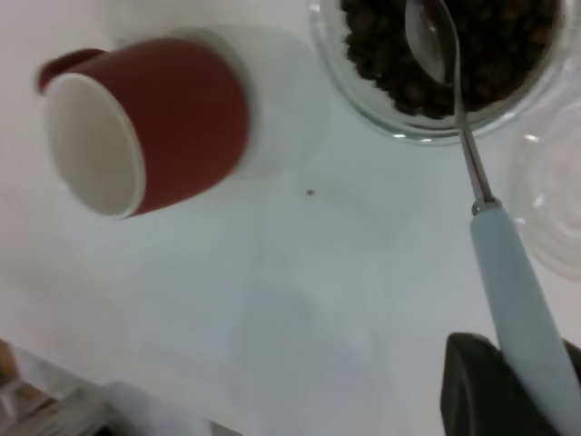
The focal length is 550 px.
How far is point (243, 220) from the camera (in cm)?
37.4
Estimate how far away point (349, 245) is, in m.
0.33
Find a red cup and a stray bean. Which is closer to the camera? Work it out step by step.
Red cup: at (153, 123), depth ≈ 27.2 cm
Stray bean: at (310, 191), depth ≈ 33.1 cm
Depths: 27.2 < 33.1
Answer: red cup
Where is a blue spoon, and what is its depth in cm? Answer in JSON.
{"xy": [507, 262], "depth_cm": 11.5}
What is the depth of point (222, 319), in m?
0.43
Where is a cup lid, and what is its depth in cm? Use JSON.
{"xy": [554, 200], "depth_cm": 25.5}
